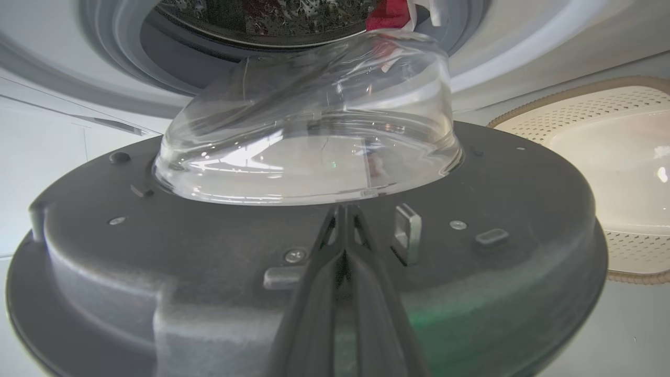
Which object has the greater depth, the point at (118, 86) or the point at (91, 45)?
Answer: The point at (118, 86).
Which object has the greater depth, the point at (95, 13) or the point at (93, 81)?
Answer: The point at (93, 81).
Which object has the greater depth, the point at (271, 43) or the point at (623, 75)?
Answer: The point at (271, 43).
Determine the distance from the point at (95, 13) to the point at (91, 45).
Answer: Close to 2.3 inches.
